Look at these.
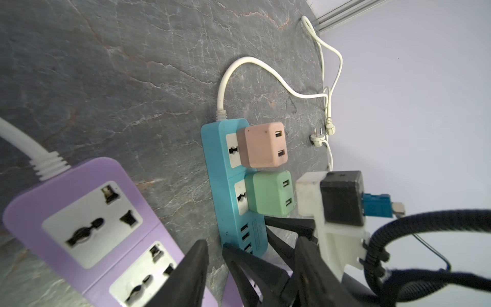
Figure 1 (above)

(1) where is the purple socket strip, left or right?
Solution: left
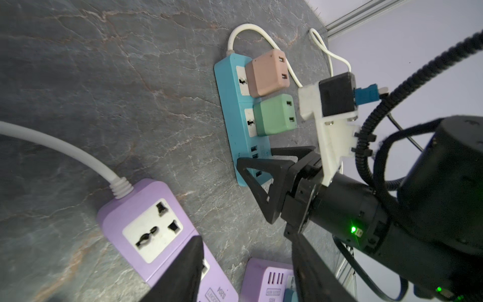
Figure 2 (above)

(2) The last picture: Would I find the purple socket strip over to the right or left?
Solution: left
